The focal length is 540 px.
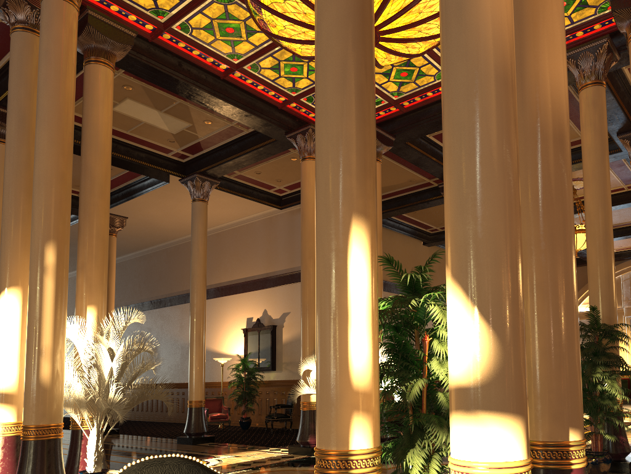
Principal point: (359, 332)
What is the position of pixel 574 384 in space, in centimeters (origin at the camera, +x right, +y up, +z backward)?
(120, -29, -295)

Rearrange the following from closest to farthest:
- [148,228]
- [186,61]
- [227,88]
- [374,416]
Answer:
1. [374,416]
2. [186,61]
3. [227,88]
4. [148,228]

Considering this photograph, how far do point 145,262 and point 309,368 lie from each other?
13141 millimetres

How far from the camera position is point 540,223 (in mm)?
3022

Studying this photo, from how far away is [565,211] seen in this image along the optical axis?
9.96 ft

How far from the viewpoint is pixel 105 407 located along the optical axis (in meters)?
5.57

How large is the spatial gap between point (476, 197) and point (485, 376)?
0.79m

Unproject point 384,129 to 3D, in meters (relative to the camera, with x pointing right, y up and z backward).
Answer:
(0.46, 3.90, -10.30)

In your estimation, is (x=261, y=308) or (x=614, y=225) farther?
(x=614, y=225)

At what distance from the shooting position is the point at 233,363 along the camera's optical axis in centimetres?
1637

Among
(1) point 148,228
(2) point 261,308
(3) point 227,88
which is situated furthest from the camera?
(1) point 148,228

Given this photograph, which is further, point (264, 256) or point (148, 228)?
point (148, 228)

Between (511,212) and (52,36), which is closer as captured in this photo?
(511,212)

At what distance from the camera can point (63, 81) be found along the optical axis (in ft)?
18.3

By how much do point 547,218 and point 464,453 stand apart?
58.3 inches

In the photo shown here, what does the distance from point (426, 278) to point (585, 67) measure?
602 cm

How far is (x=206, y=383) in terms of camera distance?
1715cm

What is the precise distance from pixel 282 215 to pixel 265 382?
4.81 meters

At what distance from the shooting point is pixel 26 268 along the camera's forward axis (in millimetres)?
5950

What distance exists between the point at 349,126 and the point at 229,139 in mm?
8799

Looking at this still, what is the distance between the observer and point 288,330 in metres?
15.0

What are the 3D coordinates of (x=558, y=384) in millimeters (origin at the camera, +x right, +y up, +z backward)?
(1103, -285, -2929)

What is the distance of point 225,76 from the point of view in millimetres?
8517
